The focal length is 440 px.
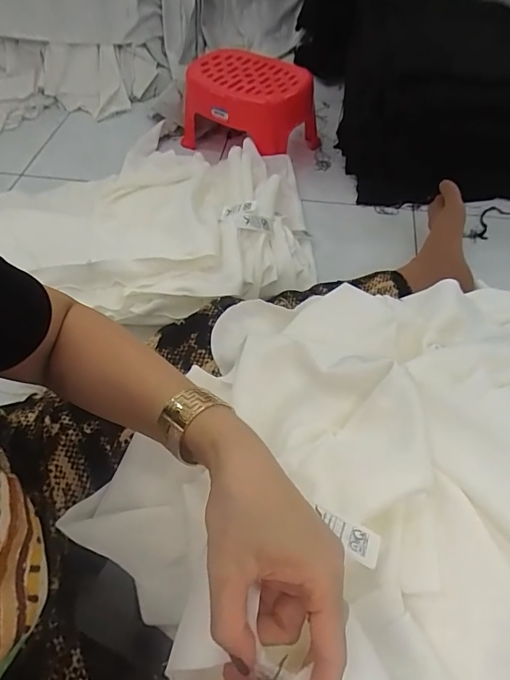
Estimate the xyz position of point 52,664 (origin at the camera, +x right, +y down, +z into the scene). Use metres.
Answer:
(-0.157, 0.252, 0.342)

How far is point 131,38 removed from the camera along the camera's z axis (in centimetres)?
99.7

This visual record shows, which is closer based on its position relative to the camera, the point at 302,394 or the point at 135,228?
the point at 302,394

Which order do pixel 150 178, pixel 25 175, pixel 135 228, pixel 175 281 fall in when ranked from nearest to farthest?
pixel 175 281 < pixel 135 228 < pixel 150 178 < pixel 25 175

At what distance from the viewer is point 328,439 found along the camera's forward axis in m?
0.376

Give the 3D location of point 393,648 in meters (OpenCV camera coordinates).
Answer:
(0.097, 0.216, 0.306)

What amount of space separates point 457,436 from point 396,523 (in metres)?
0.093

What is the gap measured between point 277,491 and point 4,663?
0.223 metres

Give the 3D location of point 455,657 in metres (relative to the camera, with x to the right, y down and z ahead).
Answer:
(0.146, 0.231, 0.319)

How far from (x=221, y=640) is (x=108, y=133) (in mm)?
1016

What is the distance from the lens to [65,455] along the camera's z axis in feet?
1.378

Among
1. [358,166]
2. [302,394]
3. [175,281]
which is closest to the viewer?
[302,394]

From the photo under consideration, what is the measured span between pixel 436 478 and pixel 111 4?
112.9 cm

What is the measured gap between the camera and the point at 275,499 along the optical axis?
0.245 meters

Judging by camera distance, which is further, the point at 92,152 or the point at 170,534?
the point at 92,152

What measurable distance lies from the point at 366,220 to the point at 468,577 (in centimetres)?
63.9

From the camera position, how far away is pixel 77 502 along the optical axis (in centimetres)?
41.1

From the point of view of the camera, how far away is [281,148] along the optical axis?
0.853 meters

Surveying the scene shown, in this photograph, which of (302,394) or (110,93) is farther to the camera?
(110,93)

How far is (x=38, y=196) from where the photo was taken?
0.814m

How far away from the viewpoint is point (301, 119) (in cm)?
85.0

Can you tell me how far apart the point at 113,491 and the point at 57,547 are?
6.4cm

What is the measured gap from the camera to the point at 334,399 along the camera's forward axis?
40.4 cm
